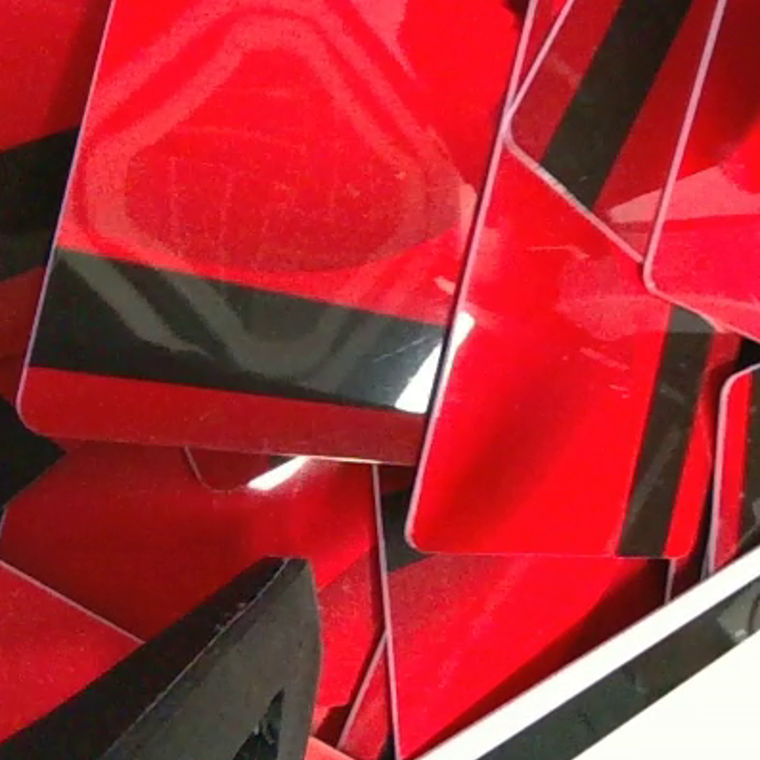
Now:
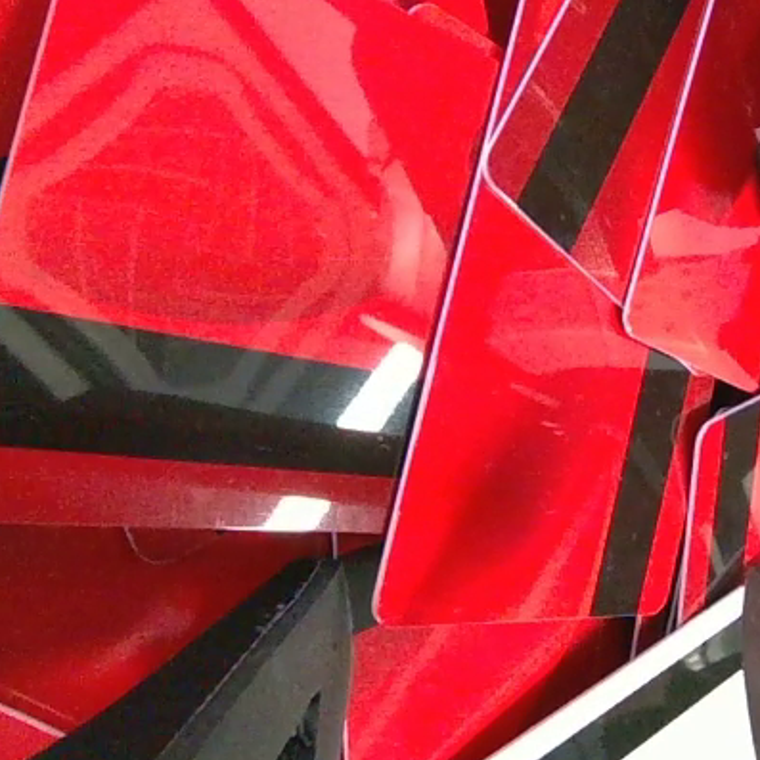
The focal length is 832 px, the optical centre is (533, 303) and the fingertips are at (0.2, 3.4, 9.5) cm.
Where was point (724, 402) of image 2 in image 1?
[749, 358]
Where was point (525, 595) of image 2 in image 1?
[551, 532]
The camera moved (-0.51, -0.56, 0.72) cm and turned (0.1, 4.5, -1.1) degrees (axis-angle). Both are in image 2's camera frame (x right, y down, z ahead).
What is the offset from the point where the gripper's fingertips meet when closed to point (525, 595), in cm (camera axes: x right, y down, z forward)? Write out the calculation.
In image 1: (551, 532)
Lens distortion: small
Corrected for the turn = (551, 532) rotated by (-0.1, -4.5, 1.1) degrees = (481, 534)
Shift in y = 534 - 595 = -61 px
Pixels from centre = 534 - 303 = 231 px
Depth = (focal length * move down - pixels from centre * move ahead) / shift = (832 * (-0.56) - 231 * 0.72) / (-61) = (-465.92 - 166.32) / (-61) = -632.24 / (-61) = 10.4 cm
Right of the camera = (x - centre x) * depth / focal length = (525 - 533) * 10.4 / 832 = -0.1 cm
Down from the camera = (y - centre y) * depth / focal length = (595 - 303) * 10.4 / 832 = 3.7 cm
Offset = (right, down, depth) - fingertips = (-0.1, 3.7, 10.4) - (0.2, 3.4, 9.5) = (-0.3, 0.3, 0.9) cm
If I closed now, would that point be between the fingertips? maybe
